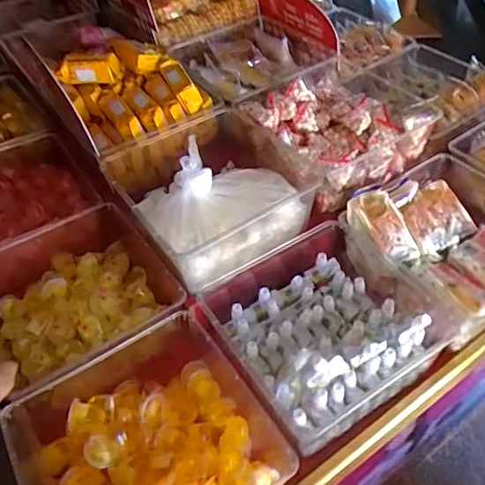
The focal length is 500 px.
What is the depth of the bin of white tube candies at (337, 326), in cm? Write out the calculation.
Edge pixels: (273, 252), (386, 402)
Physical size ~ 30.9 cm
Size in the image = sqrt((386 - 273)**2 + (402 - 252)**2) = 188 px
Depth = focal length * physical size / size in the image = 500 * 30.9 / 188 = 82.2 cm
